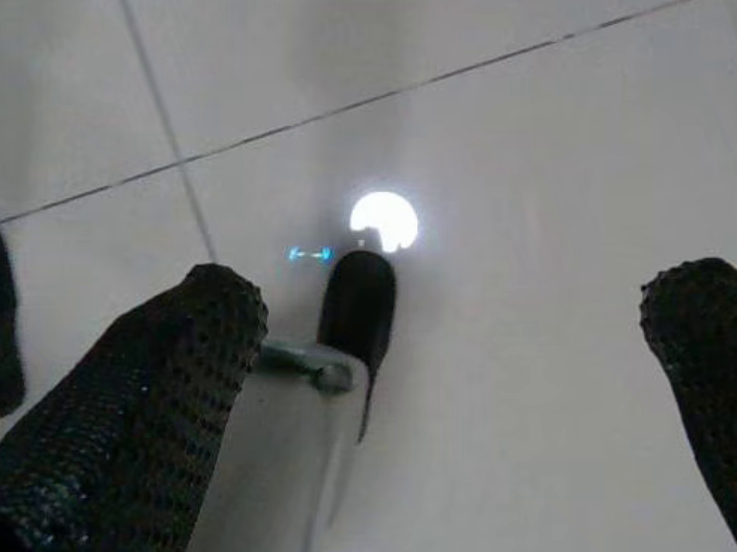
What distance separates the spot at pixel [479, 339] from the camera in millimeters? No need to be exact. Just the number. Answer: 578
What distance separates the spot at pixel [150, 177] from the camera in millimeters? No need to be exact. Just the number. Answer: 570
What distance separates the spot at pixel [72, 536] from the camera in millimeters? No need to be exact. Just the number. Answer: 58
What distance separates the spot at pixel [249, 117] from the camera in millimeters? No need to be exact. Just the number. Answer: 562
What distance separates the spot at pixel [281, 167] from the camera in millimeters? No need to be exact. Just the number. Answer: 568
